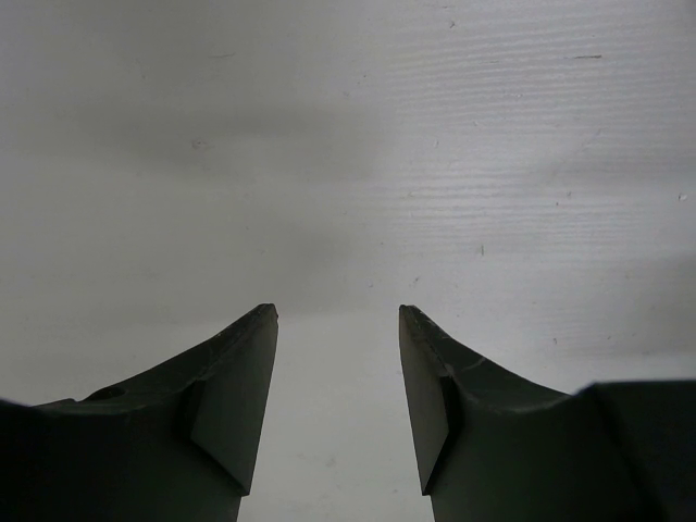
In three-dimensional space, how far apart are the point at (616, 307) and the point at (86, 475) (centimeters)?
about 24.4cm
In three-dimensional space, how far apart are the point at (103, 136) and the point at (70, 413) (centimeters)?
about 15.6cm
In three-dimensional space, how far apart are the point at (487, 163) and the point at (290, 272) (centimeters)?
about 10.3cm
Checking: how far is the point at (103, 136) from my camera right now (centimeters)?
about 16.7cm
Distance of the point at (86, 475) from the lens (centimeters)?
about 5.2cm
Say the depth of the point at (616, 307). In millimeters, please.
about 224mm
